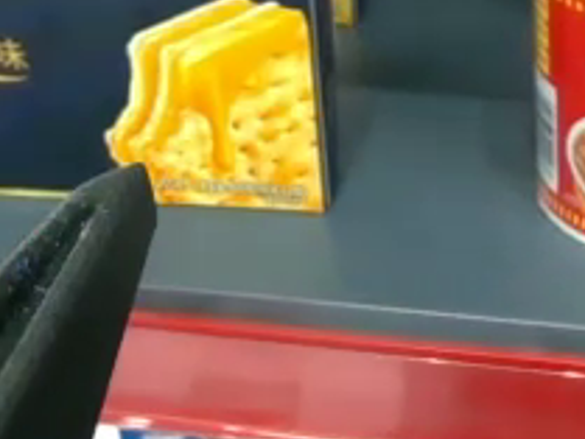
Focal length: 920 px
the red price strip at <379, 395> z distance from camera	27.4 centimeters
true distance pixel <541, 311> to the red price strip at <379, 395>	5.5 centimeters
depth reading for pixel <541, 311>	26.6 centimeters
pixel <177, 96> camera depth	29.8 centimeters
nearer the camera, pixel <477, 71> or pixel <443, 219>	Pixel <443, 219>
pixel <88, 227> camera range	11.6 centimeters
